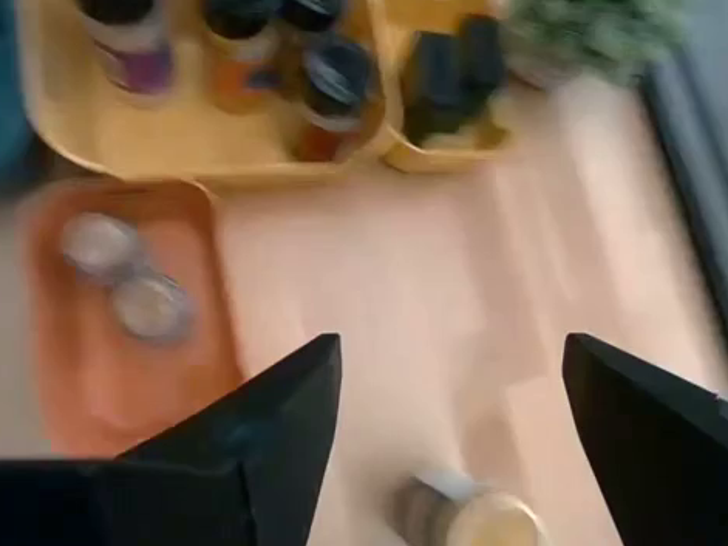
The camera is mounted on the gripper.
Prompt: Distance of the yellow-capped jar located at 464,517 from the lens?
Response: About 28.3 cm

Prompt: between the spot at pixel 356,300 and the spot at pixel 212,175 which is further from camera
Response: The spot at pixel 356,300

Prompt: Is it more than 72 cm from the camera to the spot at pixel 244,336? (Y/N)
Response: N

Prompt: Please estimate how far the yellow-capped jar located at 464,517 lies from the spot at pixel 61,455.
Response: About 24.8 cm

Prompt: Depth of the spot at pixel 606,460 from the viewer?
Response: About 8.8 cm

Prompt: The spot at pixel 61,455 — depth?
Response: About 32.6 cm

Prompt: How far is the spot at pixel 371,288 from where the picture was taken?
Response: About 40.1 cm

